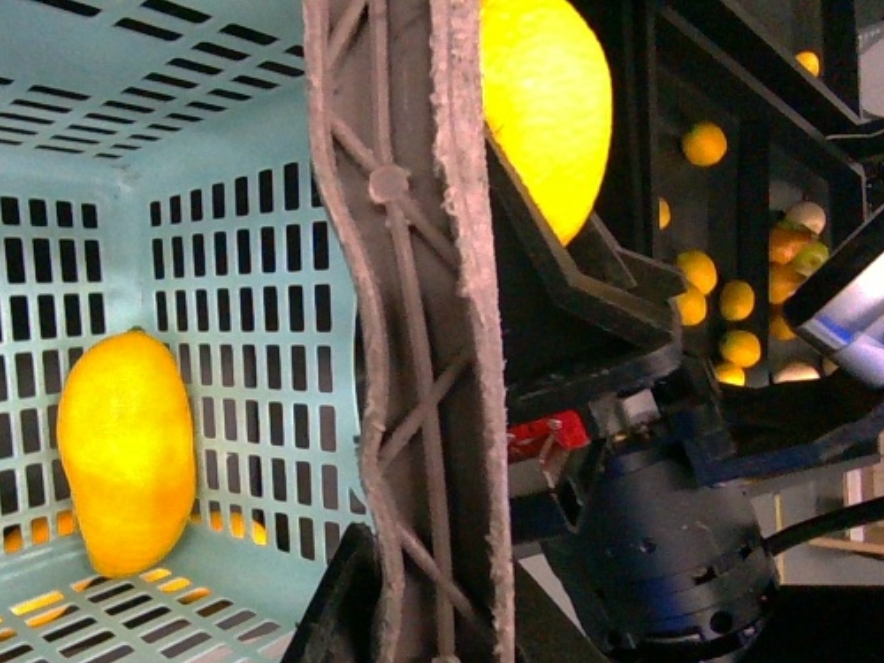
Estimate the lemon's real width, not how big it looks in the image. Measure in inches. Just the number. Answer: 2.3
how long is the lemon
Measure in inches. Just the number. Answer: 4.3
